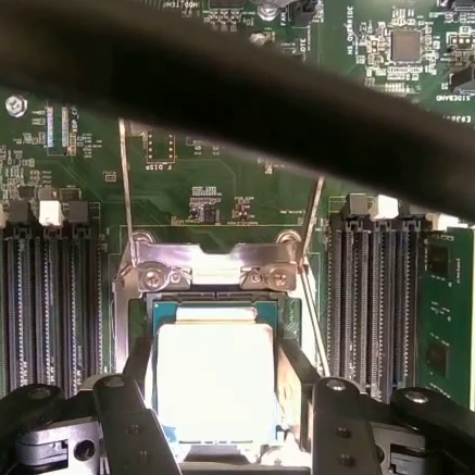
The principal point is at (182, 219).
**Give the chip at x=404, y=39's coordinates in the camera frame, in inches, with axes x right, y down, z forward.**
(3.3, -2.6, 6.3)

